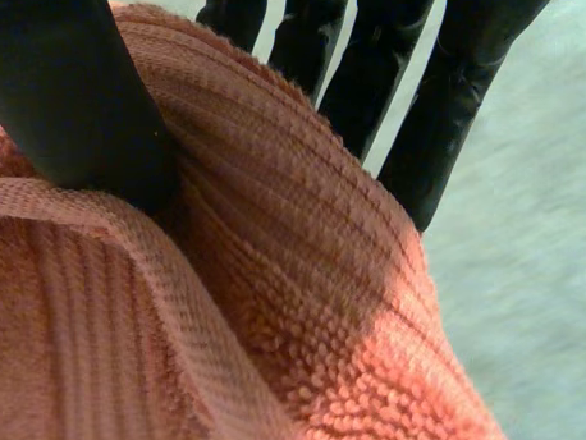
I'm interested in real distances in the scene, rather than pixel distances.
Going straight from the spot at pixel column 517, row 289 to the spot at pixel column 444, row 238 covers 105 mm.
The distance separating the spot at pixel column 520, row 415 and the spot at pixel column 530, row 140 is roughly 338 mm.
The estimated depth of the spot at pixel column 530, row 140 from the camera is 642 mm.
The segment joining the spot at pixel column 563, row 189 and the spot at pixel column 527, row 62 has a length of 162 mm.
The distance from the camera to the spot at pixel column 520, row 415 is 643 mm.
